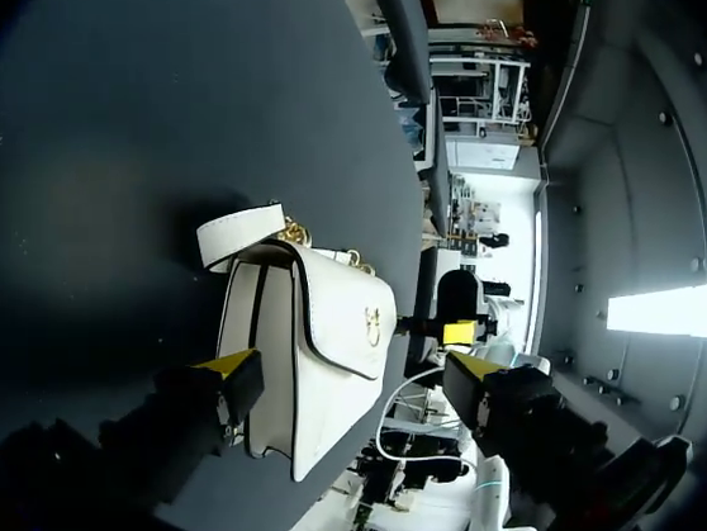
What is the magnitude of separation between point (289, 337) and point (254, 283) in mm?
37

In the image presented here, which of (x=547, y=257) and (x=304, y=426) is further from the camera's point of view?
(x=547, y=257)

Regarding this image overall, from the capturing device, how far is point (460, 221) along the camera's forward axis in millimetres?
5265

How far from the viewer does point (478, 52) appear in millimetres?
2049

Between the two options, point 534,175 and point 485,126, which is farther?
point 534,175

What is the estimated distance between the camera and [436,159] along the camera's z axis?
1.423m

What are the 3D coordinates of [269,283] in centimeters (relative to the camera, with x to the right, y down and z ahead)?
(-4.5, 0.9, 13.7)

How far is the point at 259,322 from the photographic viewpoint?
0.446 feet

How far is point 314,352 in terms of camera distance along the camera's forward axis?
13.4 centimetres

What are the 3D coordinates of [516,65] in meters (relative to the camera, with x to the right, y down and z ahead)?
(1.988, -2.422, 2.110)

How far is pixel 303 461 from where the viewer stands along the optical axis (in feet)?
0.389

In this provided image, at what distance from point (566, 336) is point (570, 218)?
2.377 m

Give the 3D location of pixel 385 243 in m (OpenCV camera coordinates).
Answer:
(0.056, -0.037, 0.463)

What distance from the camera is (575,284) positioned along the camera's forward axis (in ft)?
12.843

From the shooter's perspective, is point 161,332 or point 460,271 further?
point 460,271

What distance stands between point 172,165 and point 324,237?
6.67 inches

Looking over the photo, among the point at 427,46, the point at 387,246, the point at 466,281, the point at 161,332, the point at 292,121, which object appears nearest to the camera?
the point at 161,332

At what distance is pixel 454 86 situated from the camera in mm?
2855

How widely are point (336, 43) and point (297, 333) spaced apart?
0.980ft

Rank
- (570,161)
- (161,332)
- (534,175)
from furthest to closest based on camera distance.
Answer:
(534,175)
(570,161)
(161,332)

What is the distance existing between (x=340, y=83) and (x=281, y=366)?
282 millimetres

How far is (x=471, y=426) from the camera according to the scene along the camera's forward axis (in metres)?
0.079

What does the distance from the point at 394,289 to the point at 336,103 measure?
0.397m
